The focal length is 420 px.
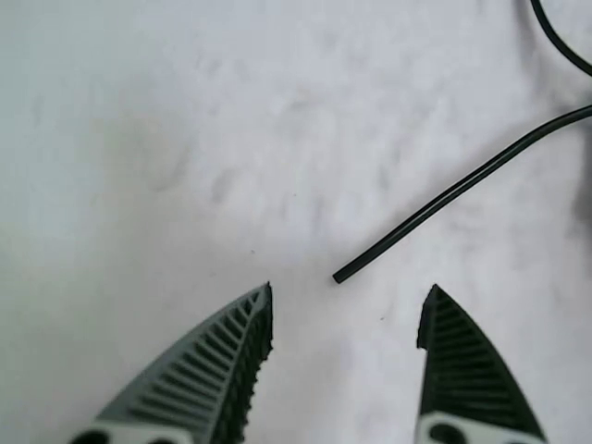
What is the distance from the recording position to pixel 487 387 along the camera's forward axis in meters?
0.096

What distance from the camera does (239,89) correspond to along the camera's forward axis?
6.26 inches

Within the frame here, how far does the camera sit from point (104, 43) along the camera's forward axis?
6.67 inches

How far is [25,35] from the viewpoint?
17.6cm

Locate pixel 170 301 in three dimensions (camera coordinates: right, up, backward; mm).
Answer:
(-42, -30, -152)

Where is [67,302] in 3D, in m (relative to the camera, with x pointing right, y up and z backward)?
(-0.081, -0.032, -0.156)

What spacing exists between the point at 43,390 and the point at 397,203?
142mm

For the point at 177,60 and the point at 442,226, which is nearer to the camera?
the point at 442,226

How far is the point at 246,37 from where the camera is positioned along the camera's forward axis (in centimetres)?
16.1

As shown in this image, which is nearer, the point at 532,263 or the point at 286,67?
the point at 532,263

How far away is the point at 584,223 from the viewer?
0.445ft

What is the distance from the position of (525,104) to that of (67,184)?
0.553ft

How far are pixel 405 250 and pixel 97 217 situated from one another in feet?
0.373

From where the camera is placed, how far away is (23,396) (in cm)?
15.1

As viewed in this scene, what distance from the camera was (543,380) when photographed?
0.132m

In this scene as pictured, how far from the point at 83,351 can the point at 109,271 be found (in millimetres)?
30

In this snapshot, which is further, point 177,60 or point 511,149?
point 177,60

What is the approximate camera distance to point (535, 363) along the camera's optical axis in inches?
5.23

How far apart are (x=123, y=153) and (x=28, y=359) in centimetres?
8.3

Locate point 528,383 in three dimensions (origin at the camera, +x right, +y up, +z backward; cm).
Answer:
(7.6, -5.2, -13.2)

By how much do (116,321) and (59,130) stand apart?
78 mm
